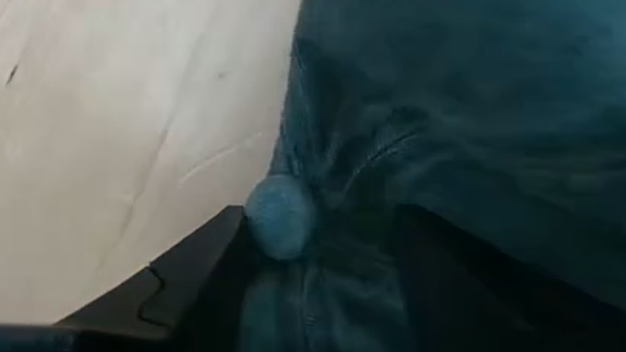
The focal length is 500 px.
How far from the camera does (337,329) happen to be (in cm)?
10.8

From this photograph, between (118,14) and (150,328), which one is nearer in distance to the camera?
(150,328)

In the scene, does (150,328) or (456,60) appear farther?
(456,60)

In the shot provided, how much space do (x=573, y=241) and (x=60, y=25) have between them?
115mm

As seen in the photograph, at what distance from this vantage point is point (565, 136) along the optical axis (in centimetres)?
10.3

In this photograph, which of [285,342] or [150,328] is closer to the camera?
[150,328]

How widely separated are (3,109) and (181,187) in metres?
0.04

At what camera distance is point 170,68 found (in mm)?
105

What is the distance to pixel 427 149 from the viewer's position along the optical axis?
0.345 ft

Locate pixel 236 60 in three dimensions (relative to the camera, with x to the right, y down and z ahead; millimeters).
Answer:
(-17, -25, 105)

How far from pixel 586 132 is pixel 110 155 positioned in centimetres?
9.9

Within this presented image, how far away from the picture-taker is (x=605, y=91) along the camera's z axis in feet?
0.33

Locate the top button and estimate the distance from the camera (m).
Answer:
(279, 213), 0.100 m

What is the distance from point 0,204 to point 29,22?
0.04 meters

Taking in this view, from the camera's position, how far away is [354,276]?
4.16 inches

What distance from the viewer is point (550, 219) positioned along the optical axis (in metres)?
0.10

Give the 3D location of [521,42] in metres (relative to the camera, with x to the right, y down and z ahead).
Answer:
(0.040, -0.026, 0.100)

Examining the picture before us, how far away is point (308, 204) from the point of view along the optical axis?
0.10m
